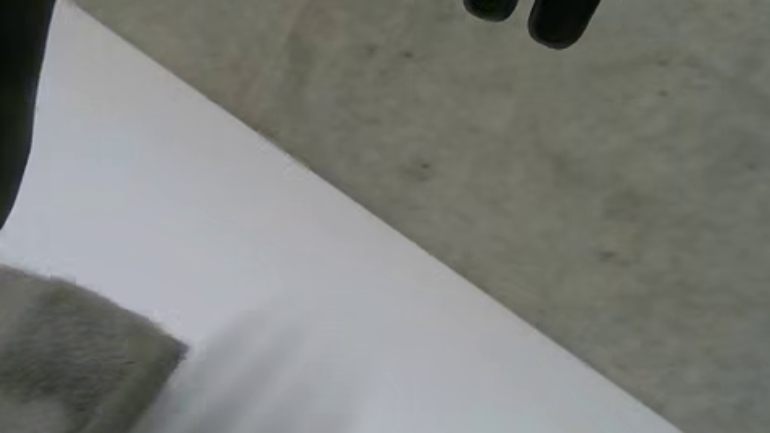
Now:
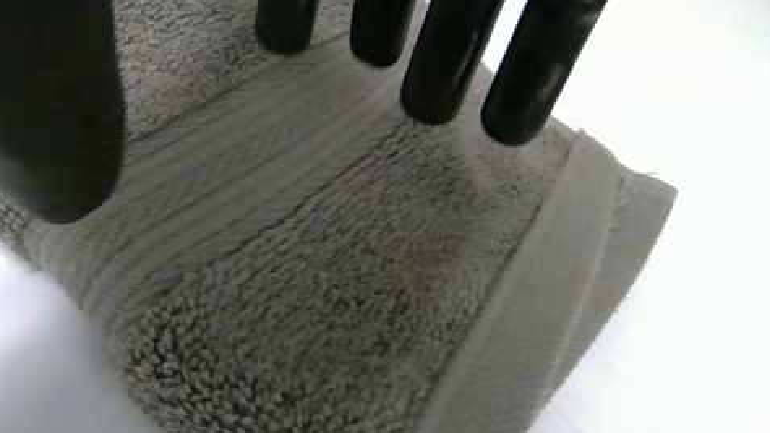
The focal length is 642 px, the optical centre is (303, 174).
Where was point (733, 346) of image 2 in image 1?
out of view
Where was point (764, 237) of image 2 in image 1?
out of view
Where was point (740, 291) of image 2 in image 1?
out of view
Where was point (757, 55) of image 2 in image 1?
[463, 362]
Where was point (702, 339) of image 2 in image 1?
out of view
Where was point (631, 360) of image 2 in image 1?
out of view
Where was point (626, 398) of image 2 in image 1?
out of view
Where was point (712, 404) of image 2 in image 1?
out of view
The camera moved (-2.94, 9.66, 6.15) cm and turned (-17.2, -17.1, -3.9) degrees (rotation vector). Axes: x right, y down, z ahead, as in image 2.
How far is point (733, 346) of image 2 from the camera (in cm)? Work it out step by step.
Same point in image 1: out of view, so can't triangulate
Depth ≈ 22.8 cm
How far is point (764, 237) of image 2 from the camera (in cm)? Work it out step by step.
Same point in image 1: out of view, so can't triangulate
Depth ≈ 27.9 cm
